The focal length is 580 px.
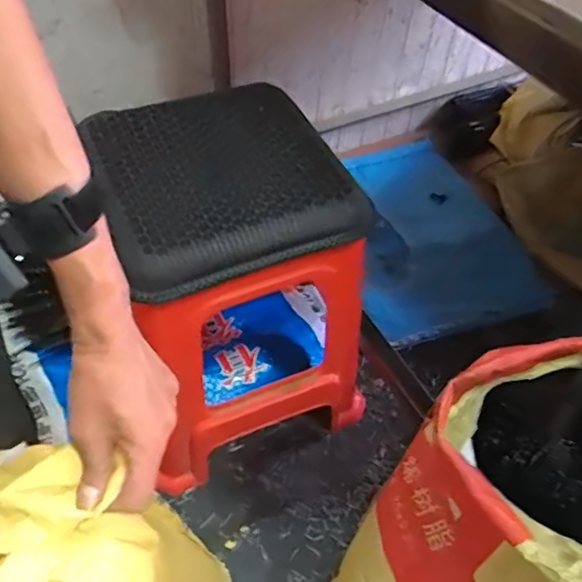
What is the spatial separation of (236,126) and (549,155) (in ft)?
2.765

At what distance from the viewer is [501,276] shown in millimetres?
1244

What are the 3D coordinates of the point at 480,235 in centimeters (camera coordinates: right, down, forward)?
(44.9, -13.1, 137.2)

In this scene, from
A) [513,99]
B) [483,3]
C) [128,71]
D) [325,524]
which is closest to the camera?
[483,3]

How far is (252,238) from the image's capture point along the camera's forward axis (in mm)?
643

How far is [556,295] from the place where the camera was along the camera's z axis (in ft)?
3.855

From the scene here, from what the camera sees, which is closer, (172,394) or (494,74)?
(172,394)

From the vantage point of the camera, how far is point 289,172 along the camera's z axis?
0.701m

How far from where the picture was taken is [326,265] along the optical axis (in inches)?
28.19

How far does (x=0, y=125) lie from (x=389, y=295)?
104.4 cm

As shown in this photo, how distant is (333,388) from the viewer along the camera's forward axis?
93.7 centimetres

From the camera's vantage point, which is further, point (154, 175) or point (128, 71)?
point (128, 71)

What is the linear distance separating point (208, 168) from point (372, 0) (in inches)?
30.94

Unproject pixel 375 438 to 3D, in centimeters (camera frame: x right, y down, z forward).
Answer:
(15.3, 26.7, 104.5)

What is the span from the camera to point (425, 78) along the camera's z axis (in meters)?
1.463

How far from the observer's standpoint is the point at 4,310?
3.789ft

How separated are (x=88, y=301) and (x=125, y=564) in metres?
0.180

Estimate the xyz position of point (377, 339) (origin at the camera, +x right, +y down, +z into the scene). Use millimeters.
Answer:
(152, 86, 1020)

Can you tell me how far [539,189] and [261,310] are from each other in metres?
0.716

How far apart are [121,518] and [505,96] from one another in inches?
58.12

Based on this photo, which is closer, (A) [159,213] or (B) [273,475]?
(A) [159,213]

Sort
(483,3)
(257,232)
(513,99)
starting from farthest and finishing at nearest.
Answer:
(513,99)
(257,232)
(483,3)

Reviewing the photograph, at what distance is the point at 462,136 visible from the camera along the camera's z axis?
1.594m
